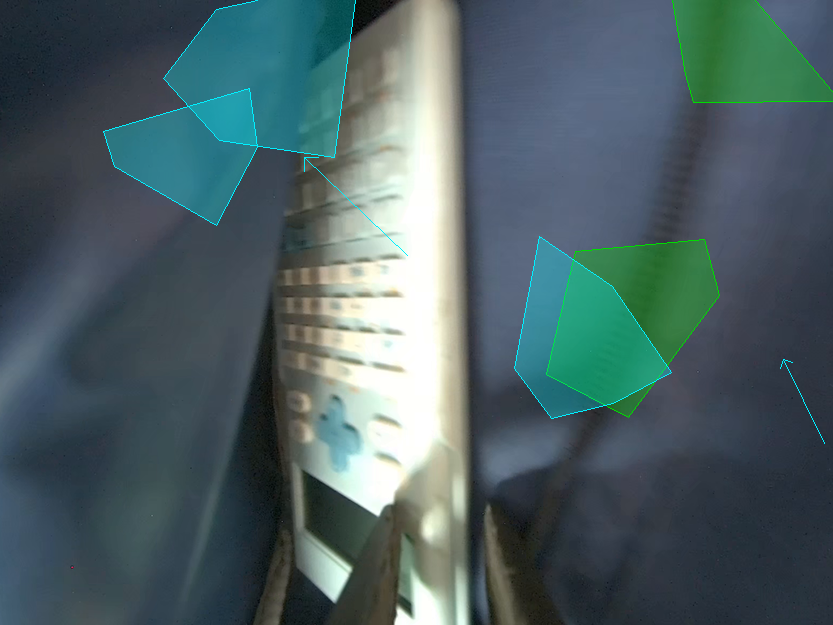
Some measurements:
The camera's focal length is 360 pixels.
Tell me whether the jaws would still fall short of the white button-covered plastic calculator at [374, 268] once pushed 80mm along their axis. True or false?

false

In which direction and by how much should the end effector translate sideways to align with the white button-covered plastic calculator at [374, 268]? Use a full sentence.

The lateral shift required before the jaws line up with the white button-covered plastic calculator at [374, 268] is 18mm left.

